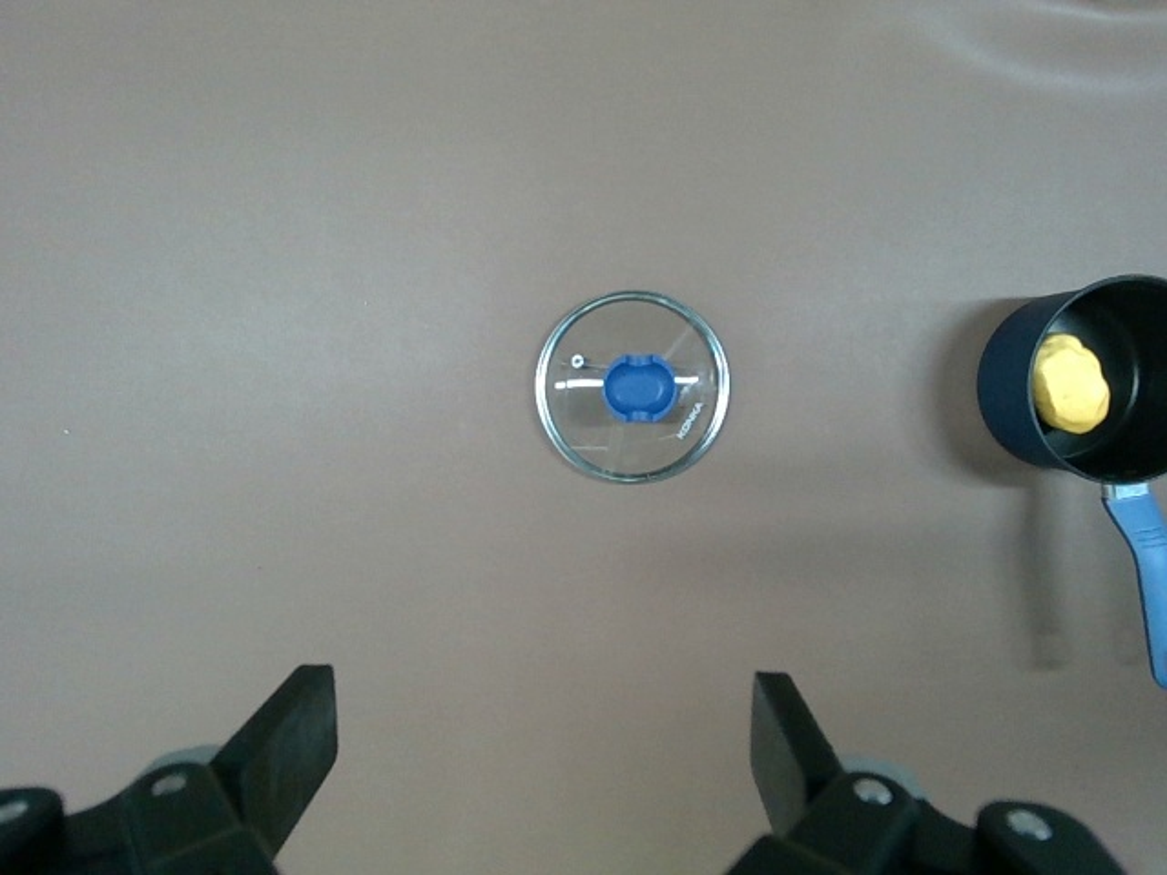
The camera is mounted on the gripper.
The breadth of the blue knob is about 6 cm.
